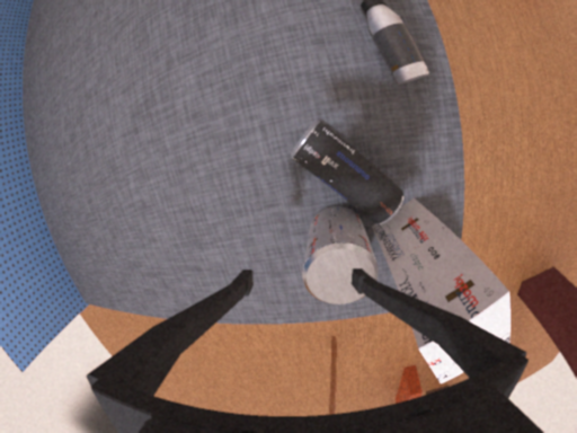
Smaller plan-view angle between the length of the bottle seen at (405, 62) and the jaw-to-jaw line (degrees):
65
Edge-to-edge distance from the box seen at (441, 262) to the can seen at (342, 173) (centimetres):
1.3
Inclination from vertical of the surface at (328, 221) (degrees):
0
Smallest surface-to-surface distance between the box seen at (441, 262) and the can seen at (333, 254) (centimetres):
1.2
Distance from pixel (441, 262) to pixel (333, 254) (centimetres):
9.7
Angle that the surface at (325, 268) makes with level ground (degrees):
0
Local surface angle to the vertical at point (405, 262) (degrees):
0
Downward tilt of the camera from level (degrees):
67
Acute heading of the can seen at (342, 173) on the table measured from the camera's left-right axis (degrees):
36
